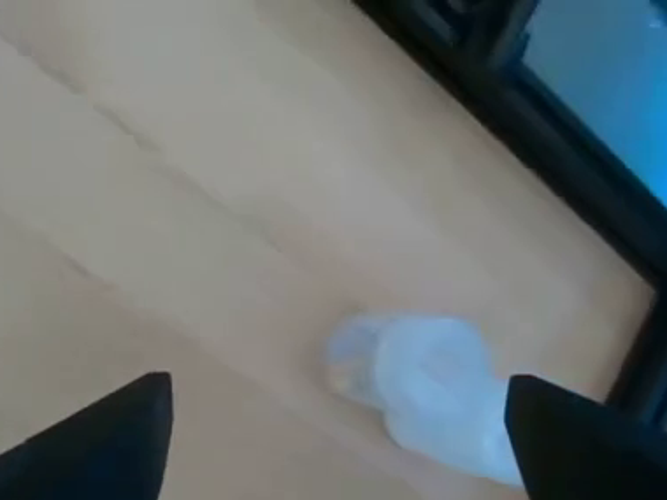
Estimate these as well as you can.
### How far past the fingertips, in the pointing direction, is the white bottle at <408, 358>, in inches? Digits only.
2.6

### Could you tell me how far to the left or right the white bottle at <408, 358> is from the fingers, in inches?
right: 1.1

